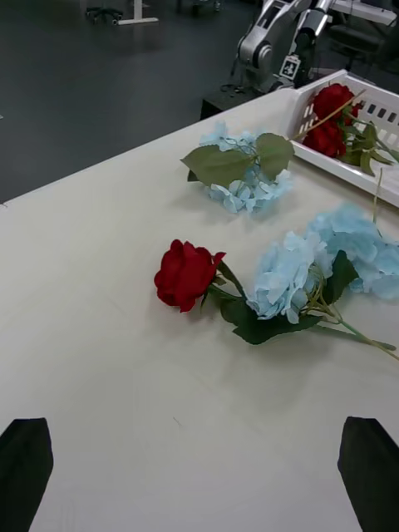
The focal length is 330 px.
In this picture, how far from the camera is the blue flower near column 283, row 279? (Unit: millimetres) 341 millimetres
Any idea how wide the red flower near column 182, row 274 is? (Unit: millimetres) 62 millimetres
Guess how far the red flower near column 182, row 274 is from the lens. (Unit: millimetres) 366 millimetres
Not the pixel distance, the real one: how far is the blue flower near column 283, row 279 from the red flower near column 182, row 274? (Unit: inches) 4.3 inches
